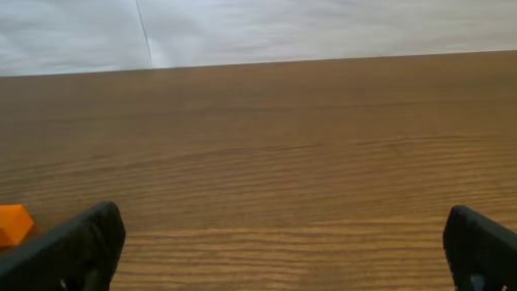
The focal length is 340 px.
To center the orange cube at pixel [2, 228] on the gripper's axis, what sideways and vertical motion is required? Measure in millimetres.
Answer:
left by 253; down by 152
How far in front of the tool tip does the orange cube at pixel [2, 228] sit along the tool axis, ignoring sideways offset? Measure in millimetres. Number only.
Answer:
138
